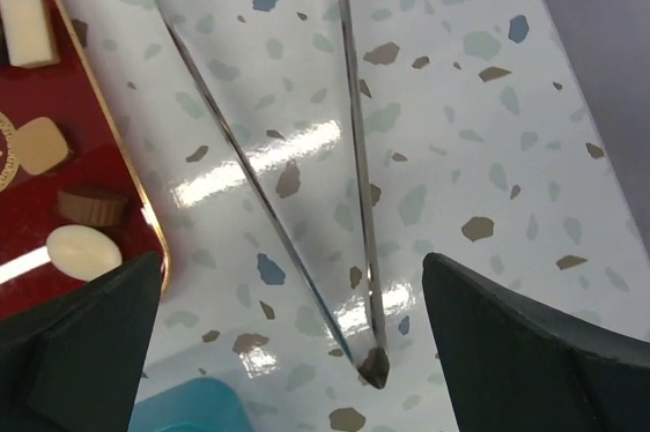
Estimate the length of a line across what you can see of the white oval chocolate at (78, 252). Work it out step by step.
Physical size: about 3.2 cm
Endpoints: (53, 265), (108, 237)
Size in the image = sqrt((108 - 53)^2 + (265 - 237)^2) = 62 px
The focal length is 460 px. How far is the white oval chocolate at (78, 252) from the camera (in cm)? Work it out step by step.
Depth = focal length * physical size / size in the image = 460 * 3.2 / 62 = 23.7 cm
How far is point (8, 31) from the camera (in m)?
0.235
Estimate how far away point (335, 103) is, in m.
0.260
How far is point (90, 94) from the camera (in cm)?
25.3
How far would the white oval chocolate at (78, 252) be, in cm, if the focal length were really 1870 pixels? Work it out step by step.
Depth = focal length * physical size / size in the image = 1870 * 3.2 / 62 = 96.5 cm
